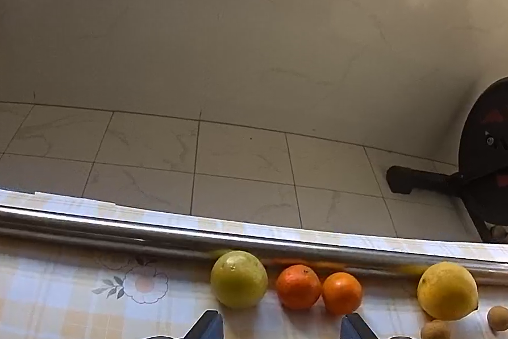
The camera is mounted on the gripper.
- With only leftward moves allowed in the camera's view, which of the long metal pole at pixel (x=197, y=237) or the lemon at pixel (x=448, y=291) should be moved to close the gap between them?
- the lemon
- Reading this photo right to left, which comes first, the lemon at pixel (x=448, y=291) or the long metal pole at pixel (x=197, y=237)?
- the lemon
